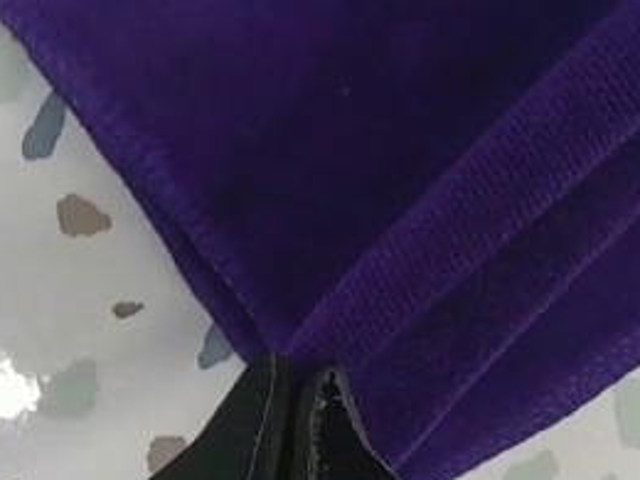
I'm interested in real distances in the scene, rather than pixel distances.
d(pixel (x=75, y=139), pixel (x=318, y=195)): 2.0 inches.
sensor-to-pixel (x=161, y=370) distance: 8.2 inches.
estimated depth of pixel (x=318, y=195): 7.8 inches.
